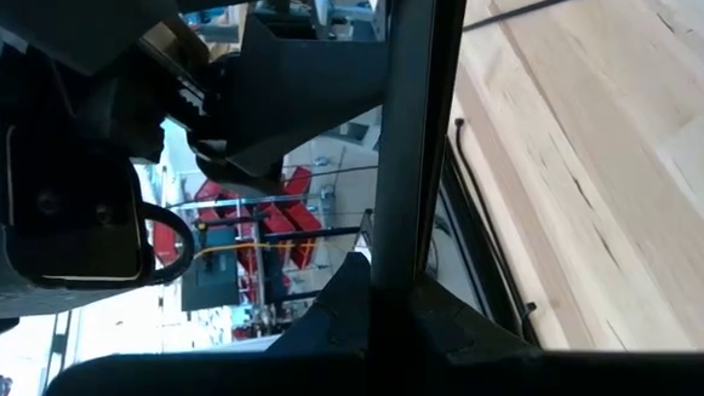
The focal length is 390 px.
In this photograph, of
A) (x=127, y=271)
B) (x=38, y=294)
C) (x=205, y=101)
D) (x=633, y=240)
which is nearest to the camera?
(x=38, y=294)

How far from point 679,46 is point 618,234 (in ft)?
0.36

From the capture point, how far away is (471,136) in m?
0.39

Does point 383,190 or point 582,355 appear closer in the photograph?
point 582,355

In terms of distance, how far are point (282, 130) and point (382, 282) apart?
7.9 centimetres

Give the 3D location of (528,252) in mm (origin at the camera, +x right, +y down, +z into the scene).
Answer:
(147, 45, 324)

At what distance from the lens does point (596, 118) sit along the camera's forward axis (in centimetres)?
25.3

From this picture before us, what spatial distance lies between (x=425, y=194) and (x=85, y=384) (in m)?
0.07

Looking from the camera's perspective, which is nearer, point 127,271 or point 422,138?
point 422,138

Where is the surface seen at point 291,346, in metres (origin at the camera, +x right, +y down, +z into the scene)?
(-0.009, 0.021, 0.055)

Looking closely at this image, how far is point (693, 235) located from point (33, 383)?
304.6 cm

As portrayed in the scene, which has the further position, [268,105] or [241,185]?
[241,185]

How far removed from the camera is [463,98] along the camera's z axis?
1.317 feet

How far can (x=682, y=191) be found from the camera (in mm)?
207

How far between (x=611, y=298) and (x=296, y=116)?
23.8 cm

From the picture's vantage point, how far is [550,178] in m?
0.30

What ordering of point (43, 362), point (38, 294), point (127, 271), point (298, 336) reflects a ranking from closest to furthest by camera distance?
point (298, 336)
point (38, 294)
point (127, 271)
point (43, 362)

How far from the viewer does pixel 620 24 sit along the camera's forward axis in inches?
9.15

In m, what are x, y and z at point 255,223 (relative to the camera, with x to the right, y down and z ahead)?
(-0.638, 0.167, 2.575)

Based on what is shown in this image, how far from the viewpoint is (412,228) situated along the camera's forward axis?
8.1cm

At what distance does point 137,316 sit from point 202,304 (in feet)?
3.72

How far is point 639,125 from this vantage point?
226mm

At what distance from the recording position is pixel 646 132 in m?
0.22
